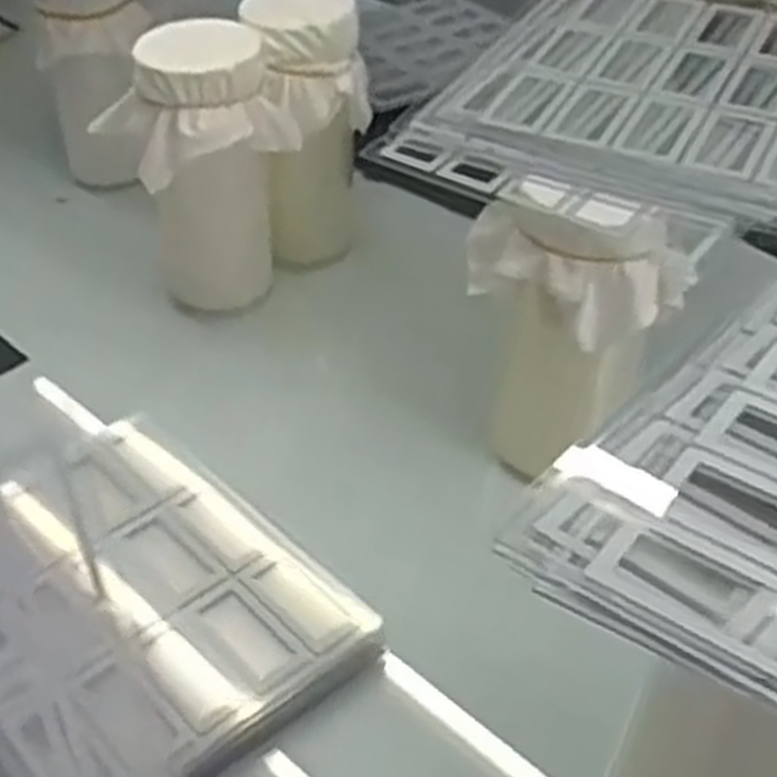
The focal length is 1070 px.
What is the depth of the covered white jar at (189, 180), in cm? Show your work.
Opposite edges: (142, 34), (269, 292)
Real span ≈ 23.6 cm
Span in pixels = √((269 − 142)² + (292 − 34)²) = 288 px
Distance from the camera = focal length × real span / span in pixels = 1070 × 23.6 / 288 = 87.7 cm
